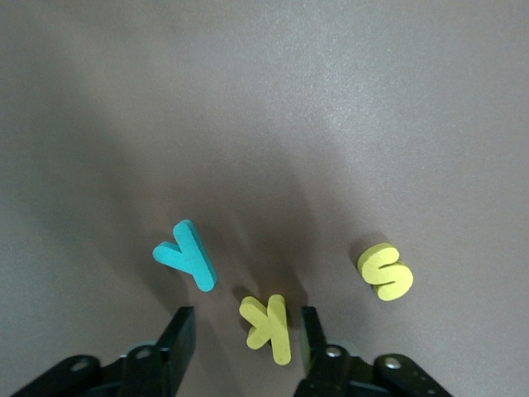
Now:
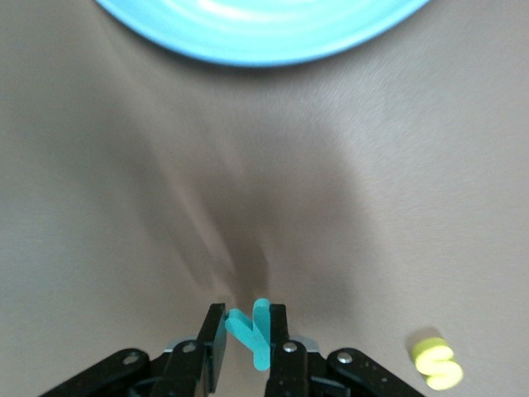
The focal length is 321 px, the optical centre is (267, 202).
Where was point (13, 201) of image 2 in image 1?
out of view
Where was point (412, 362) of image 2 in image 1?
[359, 275]
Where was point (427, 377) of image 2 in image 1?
[376, 287]
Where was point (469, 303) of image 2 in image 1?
[411, 197]
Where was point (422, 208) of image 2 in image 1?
[343, 91]
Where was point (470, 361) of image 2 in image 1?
[423, 266]
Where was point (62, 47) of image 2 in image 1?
out of view
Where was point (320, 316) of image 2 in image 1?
[251, 233]
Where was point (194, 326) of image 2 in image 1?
[116, 263]
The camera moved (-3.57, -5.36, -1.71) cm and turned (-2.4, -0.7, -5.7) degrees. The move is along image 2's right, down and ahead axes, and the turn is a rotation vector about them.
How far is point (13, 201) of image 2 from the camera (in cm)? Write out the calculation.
Match in image 1: out of view, so can't triangulate
Estimated depth ≈ 17.6 cm
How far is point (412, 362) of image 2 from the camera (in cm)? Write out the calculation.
Match in image 1: (359, 275)
Lens distortion: small
Corrected for the turn = (359, 275) rotated by (2.4, 0.7, 5.7) degrees = (355, 270)
Disparity in y = 270 - 362 = -92 px
Pixels from centre = 270 - 202 = 68 px
Depth = (focal length * move down - pixels from centre * move ahead) / disparity = (321 * (-5.36) - 68 * (-1.71)) / (-92) = (-1720.56 - (-116.28)) / (-92) = -1604.28 / (-92) = 17.4 cm
